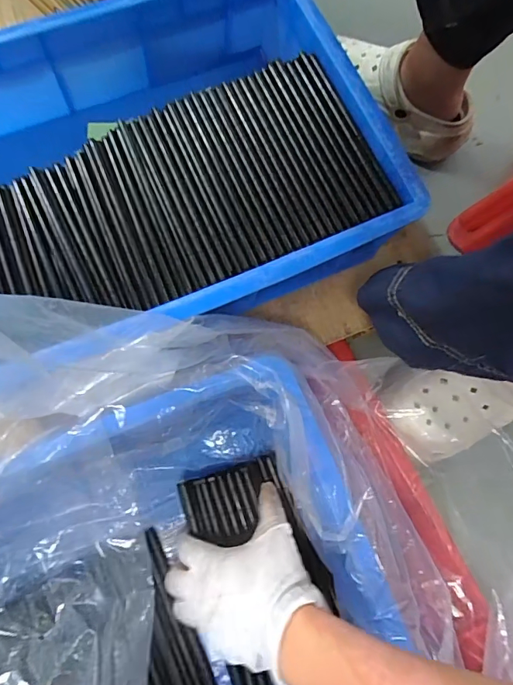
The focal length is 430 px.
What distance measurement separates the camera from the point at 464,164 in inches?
26.62

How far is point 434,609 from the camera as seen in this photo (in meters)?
0.358

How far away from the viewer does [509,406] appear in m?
0.502

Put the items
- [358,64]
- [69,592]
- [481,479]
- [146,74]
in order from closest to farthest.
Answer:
[69,592] < [481,479] < [146,74] < [358,64]

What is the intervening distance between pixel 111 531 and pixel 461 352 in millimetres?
349

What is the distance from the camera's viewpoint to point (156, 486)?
43.1cm

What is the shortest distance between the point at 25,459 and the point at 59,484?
0.342ft

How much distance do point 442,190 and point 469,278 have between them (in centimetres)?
49.2

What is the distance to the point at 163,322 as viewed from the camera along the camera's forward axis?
0.319 metres

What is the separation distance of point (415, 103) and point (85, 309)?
0.533 m

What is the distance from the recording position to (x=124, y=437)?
1.127ft

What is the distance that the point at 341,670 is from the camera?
27.9 centimetres

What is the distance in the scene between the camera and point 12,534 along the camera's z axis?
0.400 meters

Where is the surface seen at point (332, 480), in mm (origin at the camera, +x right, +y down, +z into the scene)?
(54, 101, 338)

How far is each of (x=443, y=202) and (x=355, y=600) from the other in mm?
587

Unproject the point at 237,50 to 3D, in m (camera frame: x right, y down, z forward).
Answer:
(-0.023, -0.339, 0.478)

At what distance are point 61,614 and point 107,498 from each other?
0.120 meters

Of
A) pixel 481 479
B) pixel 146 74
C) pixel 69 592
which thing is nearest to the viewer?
pixel 69 592

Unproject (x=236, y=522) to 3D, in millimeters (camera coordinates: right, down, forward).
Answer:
(-20, 160, 403)

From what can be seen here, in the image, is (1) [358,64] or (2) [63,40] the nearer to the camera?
(2) [63,40]

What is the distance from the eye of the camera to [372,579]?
33.3cm

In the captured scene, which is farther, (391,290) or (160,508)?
(160,508)

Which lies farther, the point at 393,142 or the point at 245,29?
the point at 245,29
